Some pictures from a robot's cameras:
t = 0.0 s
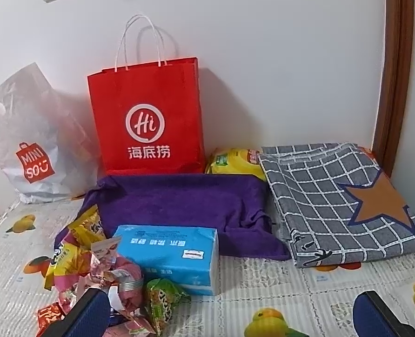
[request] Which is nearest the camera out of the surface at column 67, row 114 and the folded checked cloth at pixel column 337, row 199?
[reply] It's the folded checked cloth at pixel column 337, row 199.
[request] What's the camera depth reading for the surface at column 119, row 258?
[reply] Somewhere near 331 millimetres.
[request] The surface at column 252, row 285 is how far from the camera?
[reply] About 370 millimetres from the camera.
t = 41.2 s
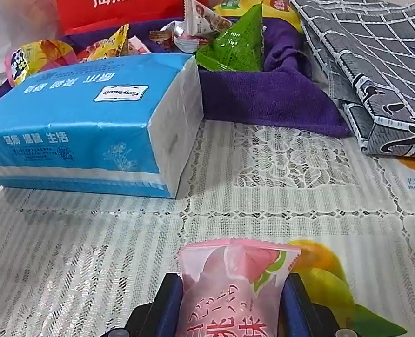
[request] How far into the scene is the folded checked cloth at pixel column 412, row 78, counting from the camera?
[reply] 222 millimetres.
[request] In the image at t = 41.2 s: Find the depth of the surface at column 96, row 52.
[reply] Close to 251 millimetres.
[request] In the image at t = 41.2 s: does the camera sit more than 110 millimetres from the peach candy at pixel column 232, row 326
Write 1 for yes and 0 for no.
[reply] 0
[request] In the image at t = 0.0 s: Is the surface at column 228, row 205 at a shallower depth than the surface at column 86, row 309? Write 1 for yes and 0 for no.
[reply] 0
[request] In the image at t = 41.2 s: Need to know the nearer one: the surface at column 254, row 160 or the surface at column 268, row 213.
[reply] Should be the surface at column 268, row 213.
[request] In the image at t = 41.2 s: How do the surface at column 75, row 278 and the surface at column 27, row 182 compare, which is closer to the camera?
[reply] Should be the surface at column 75, row 278.
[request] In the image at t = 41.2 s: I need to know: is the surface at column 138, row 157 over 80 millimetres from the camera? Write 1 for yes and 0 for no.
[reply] 1
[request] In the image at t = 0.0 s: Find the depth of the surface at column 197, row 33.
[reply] Close to 600 millimetres.
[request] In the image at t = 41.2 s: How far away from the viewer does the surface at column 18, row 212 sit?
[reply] 168 millimetres from the camera.
